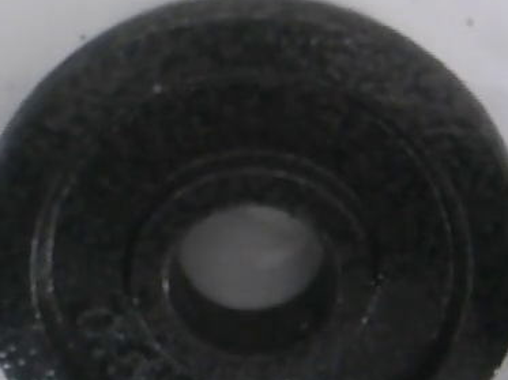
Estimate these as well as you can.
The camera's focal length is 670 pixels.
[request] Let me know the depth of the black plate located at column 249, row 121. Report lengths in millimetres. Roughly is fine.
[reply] 102 millimetres
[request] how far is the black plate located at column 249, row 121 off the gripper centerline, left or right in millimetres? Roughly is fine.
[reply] 1 millimetre left
